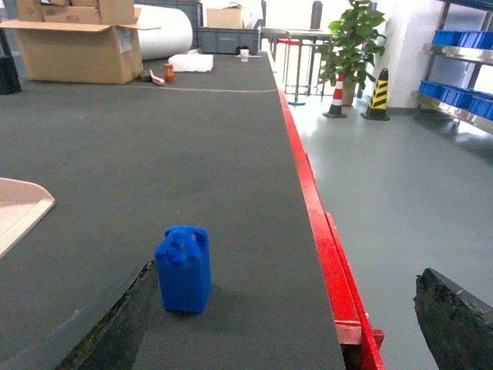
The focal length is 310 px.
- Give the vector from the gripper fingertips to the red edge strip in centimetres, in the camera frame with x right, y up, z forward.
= (10.1, -10.2, 26.3)
